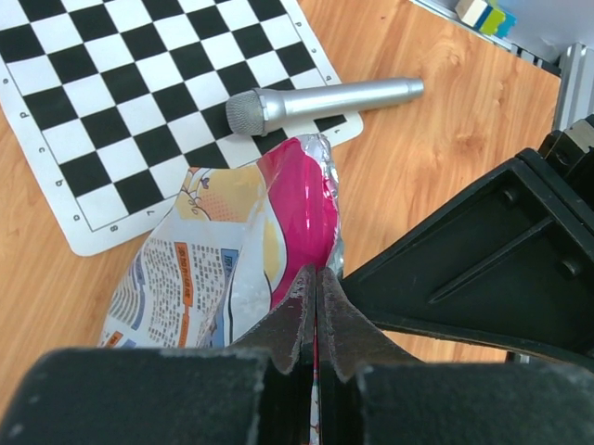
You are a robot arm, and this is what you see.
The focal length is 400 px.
Looking through the camera, pixel column 581, row 158 is about 11.3 centimetres away.
Pixel column 25, row 203 sits 39.1 centimetres from the camera.
From where the picture was taken, pixel column 569, row 227 is about 11.9 centimetres away.
Between pixel column 401, row 37 and pixel column 569, row 247, the one that comes first in depth is pixel column 569, row 247.
The image puts pixel column 285, row 250 at a depth of 15.2 centimetres.
The distance between the lens and pixel column 523, row 232 is 12.8 centimetres.
